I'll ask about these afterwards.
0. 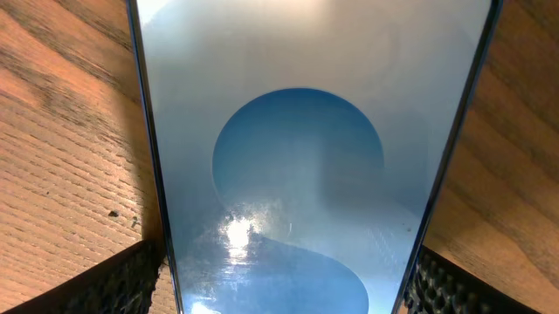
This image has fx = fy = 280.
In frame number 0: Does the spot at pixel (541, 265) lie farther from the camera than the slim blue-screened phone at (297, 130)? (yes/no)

Yes.

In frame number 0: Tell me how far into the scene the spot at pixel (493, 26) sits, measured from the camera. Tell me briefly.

It's roughly 66 mm from the lens.

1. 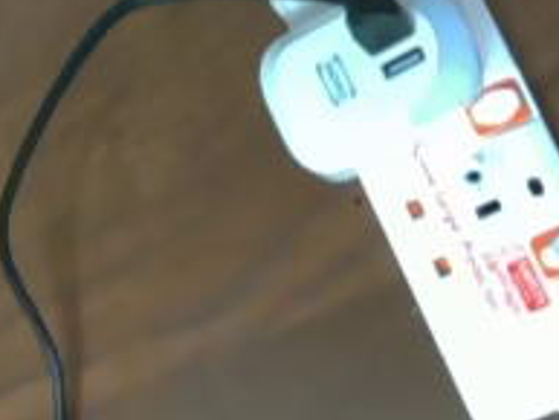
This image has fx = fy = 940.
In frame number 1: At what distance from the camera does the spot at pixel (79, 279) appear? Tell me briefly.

Somewhere near 384 mm.

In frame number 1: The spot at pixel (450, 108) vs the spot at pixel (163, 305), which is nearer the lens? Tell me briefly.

It looks like the spot at pixel (450, 108) is nearer.

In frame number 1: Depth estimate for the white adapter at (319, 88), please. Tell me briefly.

Depth: 309 mm.

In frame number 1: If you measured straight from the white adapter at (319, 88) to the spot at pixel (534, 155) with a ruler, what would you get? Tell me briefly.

Somewhere around 78 mm.

